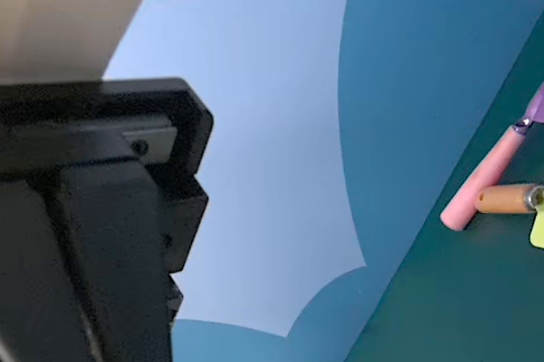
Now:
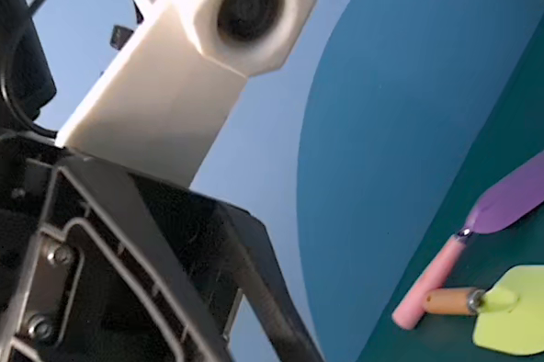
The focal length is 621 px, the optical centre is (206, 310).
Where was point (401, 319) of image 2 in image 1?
[449, 219]
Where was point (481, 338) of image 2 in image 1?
[539, 238]
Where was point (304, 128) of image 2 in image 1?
[348, 10]
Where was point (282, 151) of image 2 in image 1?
[323, 37]
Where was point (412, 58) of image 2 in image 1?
out of view
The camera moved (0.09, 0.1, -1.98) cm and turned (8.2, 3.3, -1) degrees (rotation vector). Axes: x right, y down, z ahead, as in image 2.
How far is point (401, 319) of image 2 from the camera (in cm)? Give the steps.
Same point in image 1: (449, 219)
Lens distortion: small, but non-square pixels can throw off triangulation
Depth by eye: about 64.6 cm
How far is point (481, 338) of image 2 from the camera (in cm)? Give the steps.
Same point in image 1: (539, 238)
Lens distortion: small, but non-square pixels can throw off triangulation
Depth by eye: about 51.5 cm
